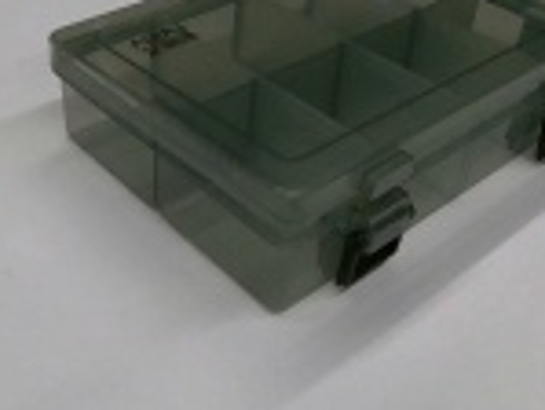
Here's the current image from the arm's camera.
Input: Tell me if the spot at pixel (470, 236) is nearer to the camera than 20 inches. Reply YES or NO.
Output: YES
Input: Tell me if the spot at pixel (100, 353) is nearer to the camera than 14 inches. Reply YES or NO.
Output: YES
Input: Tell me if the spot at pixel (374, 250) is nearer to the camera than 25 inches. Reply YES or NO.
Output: YES
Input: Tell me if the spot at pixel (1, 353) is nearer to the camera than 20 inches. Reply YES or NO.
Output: YES
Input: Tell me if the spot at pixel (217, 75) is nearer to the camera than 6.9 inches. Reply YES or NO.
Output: NO
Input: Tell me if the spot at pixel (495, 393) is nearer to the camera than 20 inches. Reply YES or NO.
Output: YES
